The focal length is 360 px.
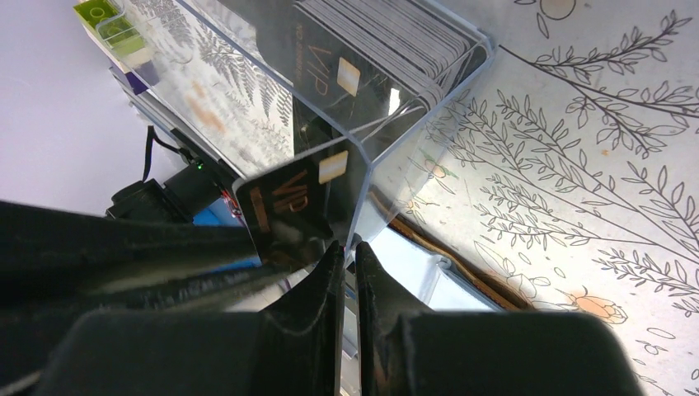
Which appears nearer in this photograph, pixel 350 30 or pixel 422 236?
pixel 350 30

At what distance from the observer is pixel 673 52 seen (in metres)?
0.082

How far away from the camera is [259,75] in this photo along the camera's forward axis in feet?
0.771

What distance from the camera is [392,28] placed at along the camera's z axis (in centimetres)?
11.3

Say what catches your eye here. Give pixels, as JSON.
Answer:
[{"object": "clear plastic box", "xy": [222, 91]}]

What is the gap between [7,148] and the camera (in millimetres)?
570

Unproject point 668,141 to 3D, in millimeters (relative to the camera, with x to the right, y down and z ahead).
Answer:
(84, -16, 94)

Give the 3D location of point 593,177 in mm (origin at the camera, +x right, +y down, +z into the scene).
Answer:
(79, -8, 116)

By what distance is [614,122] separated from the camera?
3.97 inches

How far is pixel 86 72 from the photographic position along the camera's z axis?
594 mm

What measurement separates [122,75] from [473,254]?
651mm

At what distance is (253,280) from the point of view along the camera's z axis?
11.2cm

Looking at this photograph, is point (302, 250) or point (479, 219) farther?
point (479, 219)

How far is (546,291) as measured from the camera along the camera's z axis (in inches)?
6.70

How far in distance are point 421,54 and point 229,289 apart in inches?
3.59

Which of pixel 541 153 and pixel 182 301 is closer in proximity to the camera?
pixel 182 301

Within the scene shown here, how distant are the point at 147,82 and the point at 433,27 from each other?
41.5 cm

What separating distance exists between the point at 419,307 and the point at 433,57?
7.4 centimetres
